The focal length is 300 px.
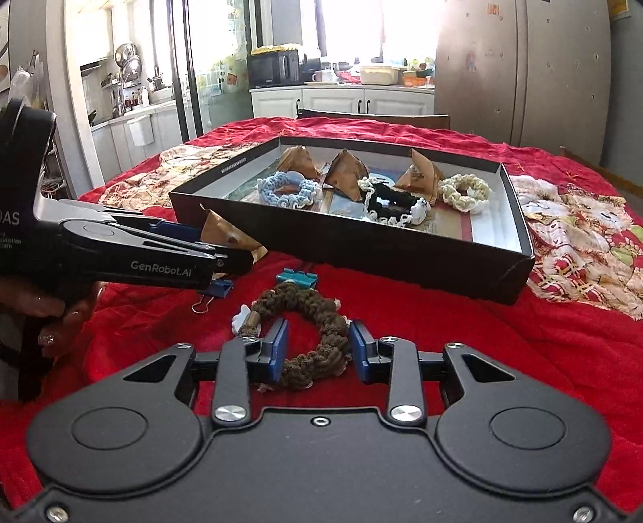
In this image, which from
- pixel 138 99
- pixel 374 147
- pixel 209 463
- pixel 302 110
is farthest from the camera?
pixel 138 99

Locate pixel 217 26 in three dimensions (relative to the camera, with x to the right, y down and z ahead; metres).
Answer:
(-0.767, -1.693, 1.666)

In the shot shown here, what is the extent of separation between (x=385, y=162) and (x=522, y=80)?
47.66 inches

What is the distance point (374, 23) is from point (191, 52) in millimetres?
1353

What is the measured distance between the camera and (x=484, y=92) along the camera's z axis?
1.083 metres

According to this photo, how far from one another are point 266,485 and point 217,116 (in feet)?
7.570

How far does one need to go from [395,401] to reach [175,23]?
2.191m

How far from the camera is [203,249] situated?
0.581ft

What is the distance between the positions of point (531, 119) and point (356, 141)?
122.3 cm

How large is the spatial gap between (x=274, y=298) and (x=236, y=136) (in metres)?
0.564

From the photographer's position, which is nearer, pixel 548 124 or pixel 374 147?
pixel 374 147

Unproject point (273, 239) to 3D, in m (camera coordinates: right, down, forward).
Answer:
(-0.038, -0.012, 0.240)

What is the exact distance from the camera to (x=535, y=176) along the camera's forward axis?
14.80 inches

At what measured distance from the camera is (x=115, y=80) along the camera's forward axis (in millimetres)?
2706

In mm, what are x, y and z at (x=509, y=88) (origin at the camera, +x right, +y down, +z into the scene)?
(866, -752, 1008)

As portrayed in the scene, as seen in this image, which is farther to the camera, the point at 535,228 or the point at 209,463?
the point at 535,228

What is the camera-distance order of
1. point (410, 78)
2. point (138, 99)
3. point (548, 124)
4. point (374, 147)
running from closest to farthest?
point (374, 147) → point (548, 124) → point (410, 78) → point (138, 99)

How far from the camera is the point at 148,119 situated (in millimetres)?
2398

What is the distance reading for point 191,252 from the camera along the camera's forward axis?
0.155m

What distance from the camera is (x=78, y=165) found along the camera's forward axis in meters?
1.082

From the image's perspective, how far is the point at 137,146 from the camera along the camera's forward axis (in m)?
2.627

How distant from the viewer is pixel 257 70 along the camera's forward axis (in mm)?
1931
